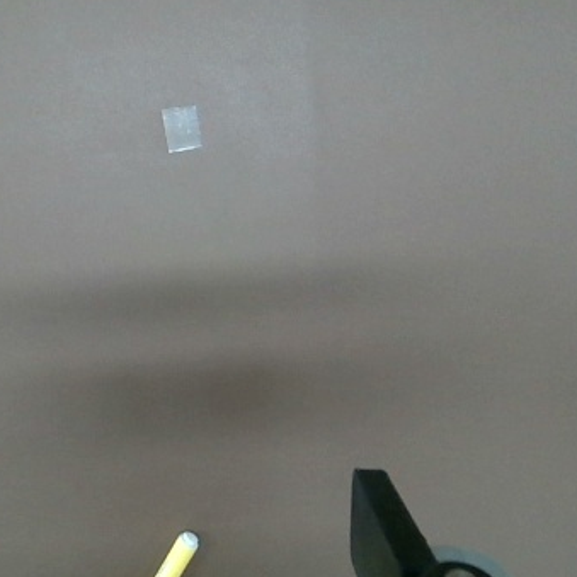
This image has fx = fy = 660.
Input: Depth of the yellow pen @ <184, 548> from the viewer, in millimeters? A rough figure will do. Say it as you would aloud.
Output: Four hundred seventy-seven millimetres
